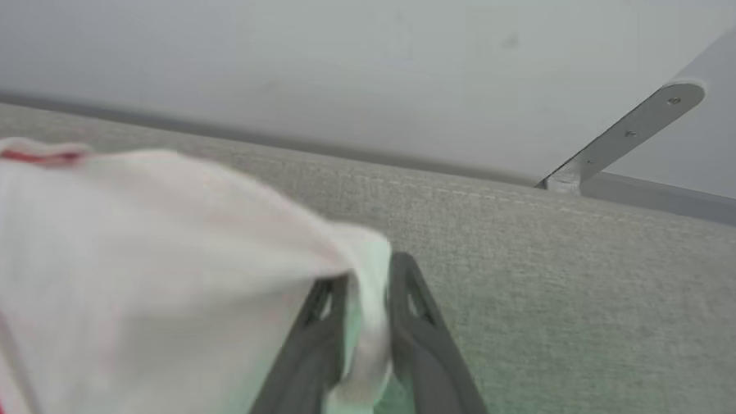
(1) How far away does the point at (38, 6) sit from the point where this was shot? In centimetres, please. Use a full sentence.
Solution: From the lens, the point at (38, 6) is about 20.1 centimetres away.
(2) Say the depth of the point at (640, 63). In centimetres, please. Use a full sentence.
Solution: The camera is separated from the point at (640, 63) by 23.2 centimetres.
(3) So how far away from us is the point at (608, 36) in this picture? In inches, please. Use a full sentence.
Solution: The z-distance from the camera to the point at (608, 36) is 8.4 inches.
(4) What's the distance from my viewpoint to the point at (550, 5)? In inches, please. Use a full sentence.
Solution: Looking through the camera, the point at (550, 5) is about 7.7 inches away.
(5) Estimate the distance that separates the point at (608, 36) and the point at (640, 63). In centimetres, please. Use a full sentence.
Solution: From the point at (608, 36) to the point at (640, 63) it is 3.7 centimetres.
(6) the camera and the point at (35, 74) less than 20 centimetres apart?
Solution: no
